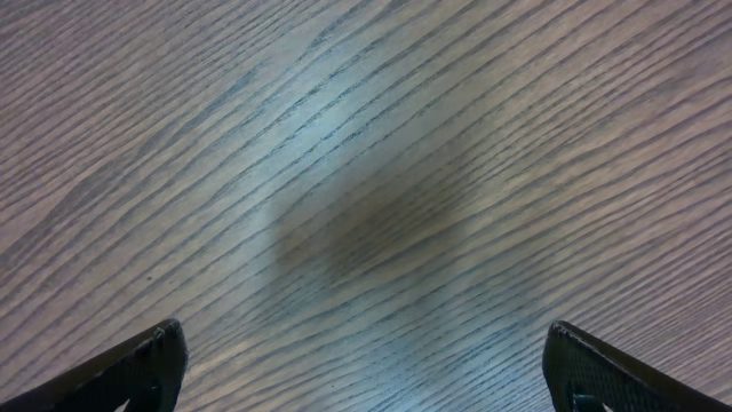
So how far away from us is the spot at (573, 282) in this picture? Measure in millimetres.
Around 203 mm.

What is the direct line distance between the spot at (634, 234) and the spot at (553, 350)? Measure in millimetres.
~150 mm

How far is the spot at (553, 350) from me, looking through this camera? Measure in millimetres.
I'd estimate 91 mm.

